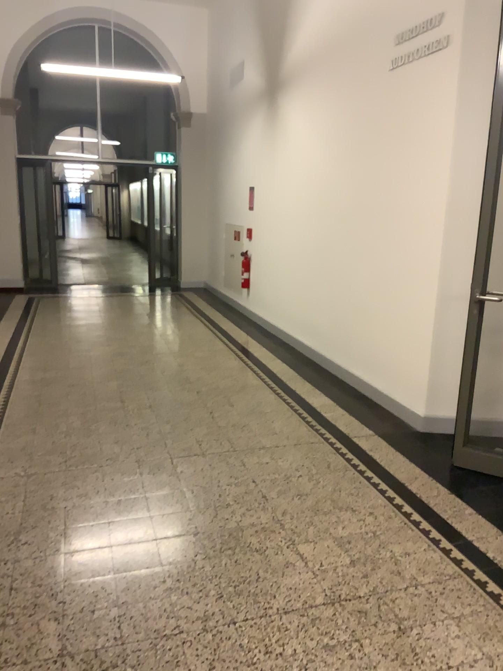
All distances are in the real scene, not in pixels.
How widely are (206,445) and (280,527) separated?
992mm

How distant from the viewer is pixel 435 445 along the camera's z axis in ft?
12.0

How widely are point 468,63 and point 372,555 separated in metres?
2.91

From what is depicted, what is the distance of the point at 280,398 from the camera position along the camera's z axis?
175 inches

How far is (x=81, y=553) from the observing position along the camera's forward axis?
2439 millimetres

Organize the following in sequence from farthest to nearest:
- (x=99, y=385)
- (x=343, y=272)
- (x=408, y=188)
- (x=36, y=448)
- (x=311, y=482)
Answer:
1. (x=343, y=272)
2. (x=99, y=385)
3. (x=408, y=188)
4. (x=36, y=448)
5. (x=311, y=482)

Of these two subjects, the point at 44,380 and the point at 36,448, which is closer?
the point at 36,448

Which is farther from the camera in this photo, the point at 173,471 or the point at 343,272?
the point at 343,272

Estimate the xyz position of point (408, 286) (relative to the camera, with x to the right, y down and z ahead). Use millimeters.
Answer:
(1123, -301, 3971)

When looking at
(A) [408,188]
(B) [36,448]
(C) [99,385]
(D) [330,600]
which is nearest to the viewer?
(D) [330,600]

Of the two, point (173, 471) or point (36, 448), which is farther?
point (36, 448)

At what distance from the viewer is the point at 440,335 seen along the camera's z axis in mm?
3793

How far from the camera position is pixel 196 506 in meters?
2.85

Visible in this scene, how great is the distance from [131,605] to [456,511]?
1.68 metres

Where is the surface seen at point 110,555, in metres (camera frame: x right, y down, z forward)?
(-0.61, 0.99, 2.43)

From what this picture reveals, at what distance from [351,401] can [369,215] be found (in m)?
1.50

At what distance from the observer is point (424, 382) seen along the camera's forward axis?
387 cm

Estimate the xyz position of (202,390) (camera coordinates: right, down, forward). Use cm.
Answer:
(-40, 51, 457)

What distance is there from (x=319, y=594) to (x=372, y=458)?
135 cm

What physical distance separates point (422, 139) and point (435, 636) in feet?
9.87

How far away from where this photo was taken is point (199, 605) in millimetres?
2139

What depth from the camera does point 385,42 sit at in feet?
13.6

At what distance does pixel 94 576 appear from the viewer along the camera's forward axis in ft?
7.51
